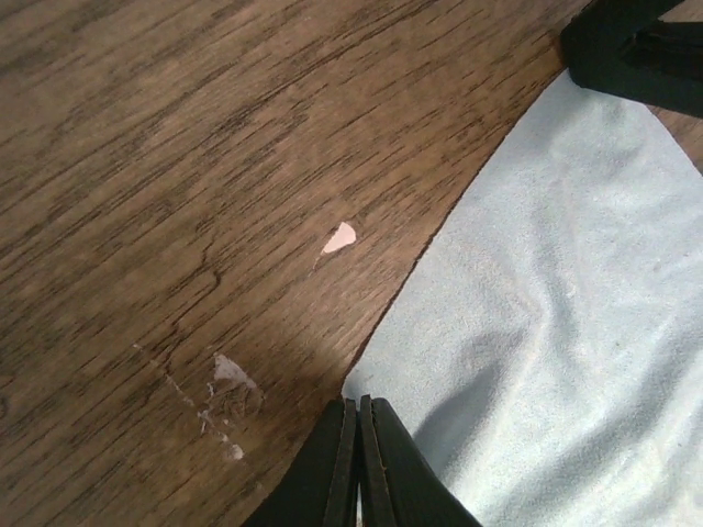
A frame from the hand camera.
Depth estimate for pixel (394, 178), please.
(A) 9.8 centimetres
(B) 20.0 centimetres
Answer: (A) 9.8 centimetres
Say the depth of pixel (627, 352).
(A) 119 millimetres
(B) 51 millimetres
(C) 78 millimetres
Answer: (A) 119 millimetres
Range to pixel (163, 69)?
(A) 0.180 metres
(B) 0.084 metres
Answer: (B) 0.084 metres
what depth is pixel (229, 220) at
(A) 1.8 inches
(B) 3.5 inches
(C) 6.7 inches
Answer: (B) 3.5 inches
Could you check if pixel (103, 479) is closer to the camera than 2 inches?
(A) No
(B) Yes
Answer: (A) No
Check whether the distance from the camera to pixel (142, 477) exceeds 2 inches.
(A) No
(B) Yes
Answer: (B) Yes
